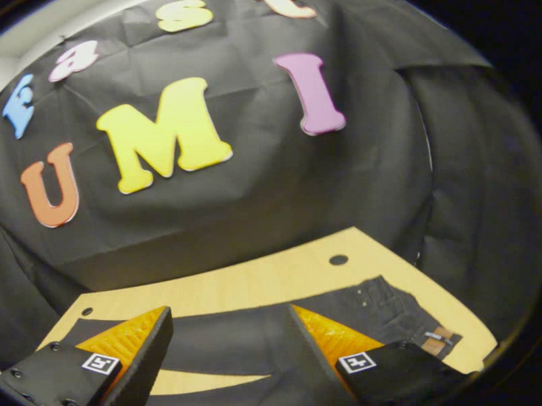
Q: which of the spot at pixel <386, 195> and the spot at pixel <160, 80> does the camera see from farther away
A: the spot at pixel <386, 195>
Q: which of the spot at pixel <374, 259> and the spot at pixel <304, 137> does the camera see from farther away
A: the spot at pixel <304, 137>
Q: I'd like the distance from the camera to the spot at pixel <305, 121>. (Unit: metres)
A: 0.630m
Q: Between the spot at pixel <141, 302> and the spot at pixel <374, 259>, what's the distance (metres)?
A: 0.731m
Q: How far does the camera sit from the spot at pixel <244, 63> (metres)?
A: 0.560m
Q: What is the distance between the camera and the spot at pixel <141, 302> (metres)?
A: 0.555m
